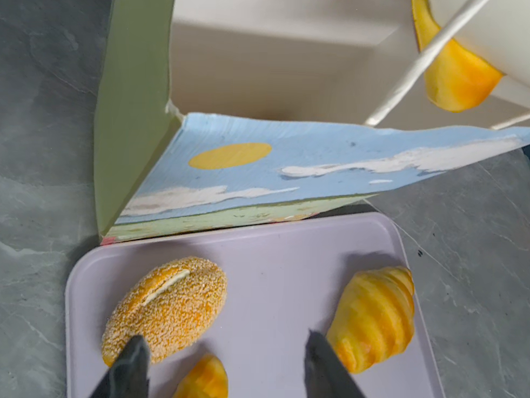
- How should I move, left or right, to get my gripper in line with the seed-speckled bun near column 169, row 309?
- Left.
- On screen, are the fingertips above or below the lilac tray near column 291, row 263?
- Below.
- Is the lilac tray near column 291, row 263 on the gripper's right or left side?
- Right.
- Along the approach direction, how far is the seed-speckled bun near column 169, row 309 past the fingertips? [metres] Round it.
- 0.14 m.
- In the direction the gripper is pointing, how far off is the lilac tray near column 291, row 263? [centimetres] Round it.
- 24 cm.
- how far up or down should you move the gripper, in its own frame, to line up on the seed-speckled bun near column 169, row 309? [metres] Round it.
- Down: 0.14 m.
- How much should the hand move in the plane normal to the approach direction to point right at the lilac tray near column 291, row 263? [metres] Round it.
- Right: 0.07 m / down: 0.19 m.
